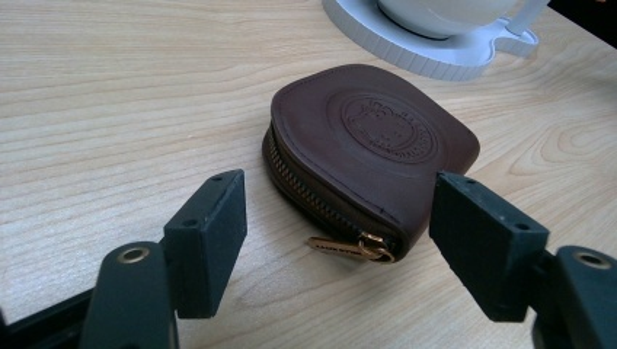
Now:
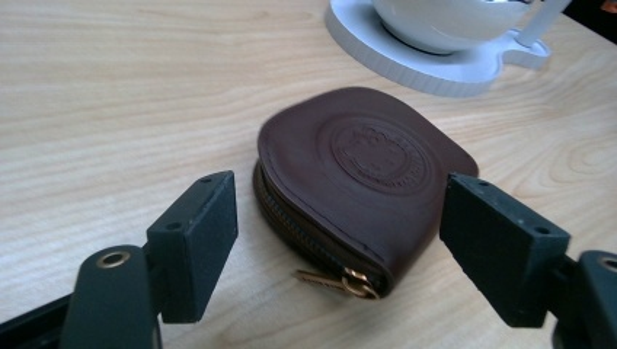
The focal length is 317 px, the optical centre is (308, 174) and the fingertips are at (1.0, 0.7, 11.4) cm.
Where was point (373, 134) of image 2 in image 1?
[380, 108]
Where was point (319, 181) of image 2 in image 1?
[333, 148]
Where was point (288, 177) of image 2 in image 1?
[303, 144]
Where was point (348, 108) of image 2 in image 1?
[354, 83]
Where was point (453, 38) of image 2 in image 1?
[449, 22]
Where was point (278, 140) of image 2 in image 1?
[290, 110]
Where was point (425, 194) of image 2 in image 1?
[433, 163]
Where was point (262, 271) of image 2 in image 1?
[276, 239]
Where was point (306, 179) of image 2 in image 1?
[320, 147]
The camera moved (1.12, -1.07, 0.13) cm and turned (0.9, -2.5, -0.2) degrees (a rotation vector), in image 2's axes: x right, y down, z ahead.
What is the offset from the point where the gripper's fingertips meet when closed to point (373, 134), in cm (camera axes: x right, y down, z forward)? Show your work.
Same point in image 1: (380, 108)
Lens distortion: small
Corrected for the turn = (380, 108) rotated by (-0.9, 2.5, 0.2) degrees = (395, 113)
Parallax in x = 395 − 373 = 22 px
Pixels from centre = 395 − 308 = 87 px
Depth = (focal length × move right − pixels from centre × move ahead) / parallax = (317 × 1.12 − 87 × 0.13) / 22 = (355.04 − 11.31) / 22 = 343.73 / 22 = 15.6 cm
Right of the camera = (x − centre x) × depth / focal length = (373 − 308) × 15.6 / 317 = 3.2 cm
Down from the camera = (y − centre y) × depth / focal length = (134 − 174) × 15.6 / 317 = -2.0 cm
From the fingertips = (right, down, depth) − fingertips = (3.2, -2.0, 15.6) − (1.0, 0.7, 11.4) = (2.2, -2.7, 4.2) cm
Would closing now pinch that exact spot? no
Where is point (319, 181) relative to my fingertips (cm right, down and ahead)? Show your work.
Same point in image 1: (333, 148)
Lens distortion: small
Corrected for the turn = (333, 148) rotated by (-0.9, 2.5, 0.2) degrees = (347, 153)
Parallax in x = 347 − 319 = 28 px
Pixels from centre = 347 − 308 = 39 px
Depth = (focal length × move right − pixels from centre × move ahead) / parallax = (317 × 1.12 − 39 × 0.13) / 28 = (355.04 − 5.07) / 28 = 349.97 / 28 = 12.5 cm
Right of the camera = (x − centre x) × depth / focal length = (319 − 308) × 12.5 / 317 = 0.4 cm
Down from the camera = (y − centre y) × depth / focal length = (181 − 174) × 12.5 / 317 = 0.3 cm
From the fingertips = (right, down, depth) − fingertips = (0.4, 0.3, 12.5) − (1.0, 0.7, 11.4) = (-0.6, -0.4, 1.1) cm
Would closing now pinch that exact spot? maybe
